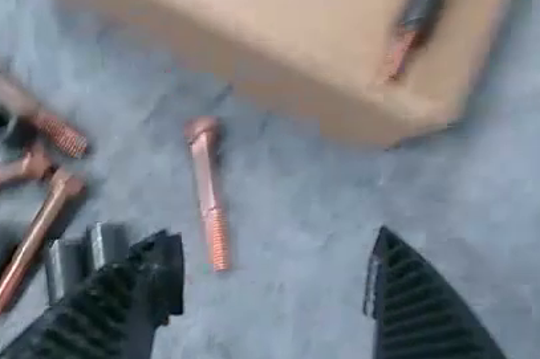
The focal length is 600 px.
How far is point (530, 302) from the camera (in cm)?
29.3
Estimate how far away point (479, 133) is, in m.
0.305
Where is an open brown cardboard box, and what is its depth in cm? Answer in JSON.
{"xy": [250, 60], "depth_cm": 25.3}
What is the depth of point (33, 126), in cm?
27.4
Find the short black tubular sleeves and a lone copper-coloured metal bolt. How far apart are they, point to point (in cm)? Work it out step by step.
Short black tubular sleeves: at (65, 269), depth ≈ 26.1 cm
Lone copper-coloured metal bolt: at (206, 194), depth ≈ 27.8 cm
Difference in the image plane ≈ 6.8 cm
Depth difference = 27.8 - 26.1 = 1.7 cm
Straight-line distance = sqrt(difference in the image plane^2 + depth difference^2) = sqrt(6.8^2 + 1.7^2) = 7.0 cm
